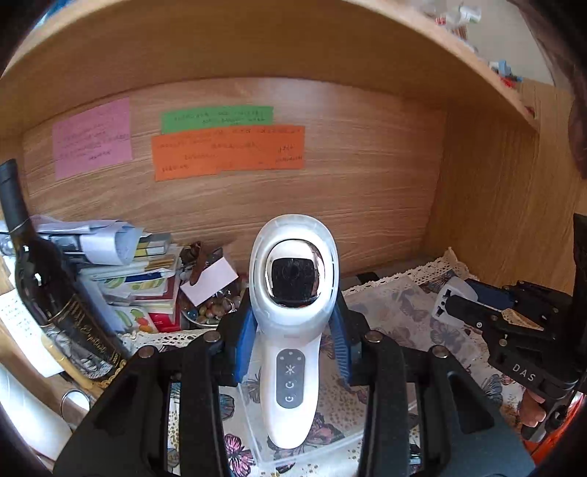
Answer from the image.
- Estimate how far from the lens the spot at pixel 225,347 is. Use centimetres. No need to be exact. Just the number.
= 7
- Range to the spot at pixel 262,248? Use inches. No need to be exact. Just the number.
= 4
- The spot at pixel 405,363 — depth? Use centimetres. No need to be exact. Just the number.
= 6
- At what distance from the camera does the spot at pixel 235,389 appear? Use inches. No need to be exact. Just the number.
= 8
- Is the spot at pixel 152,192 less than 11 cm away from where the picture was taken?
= No.
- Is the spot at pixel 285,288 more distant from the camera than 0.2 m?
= No.
